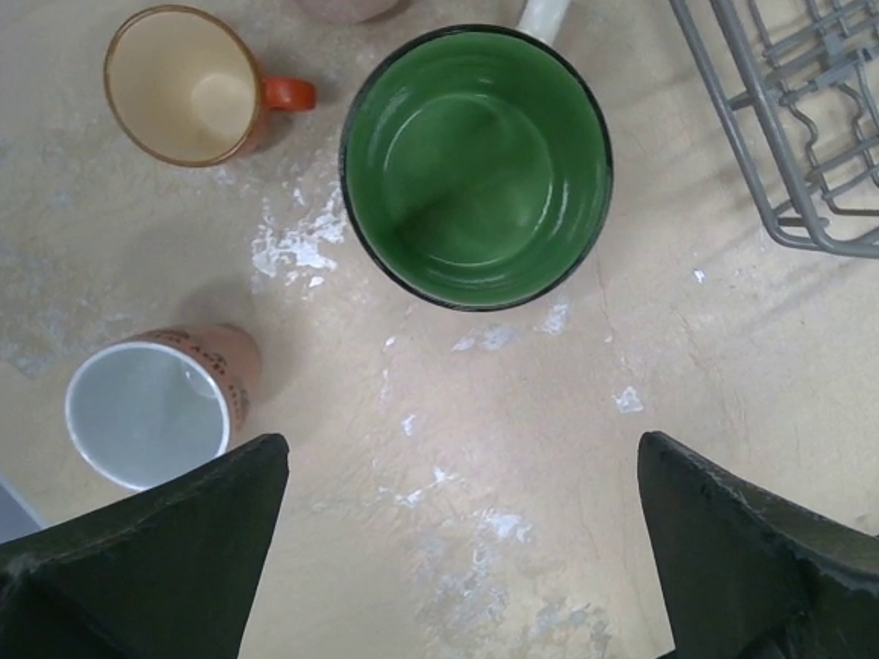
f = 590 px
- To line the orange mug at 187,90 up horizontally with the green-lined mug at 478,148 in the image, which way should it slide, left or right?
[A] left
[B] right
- B
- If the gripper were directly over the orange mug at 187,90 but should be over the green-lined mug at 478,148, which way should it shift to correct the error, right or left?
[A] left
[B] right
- B
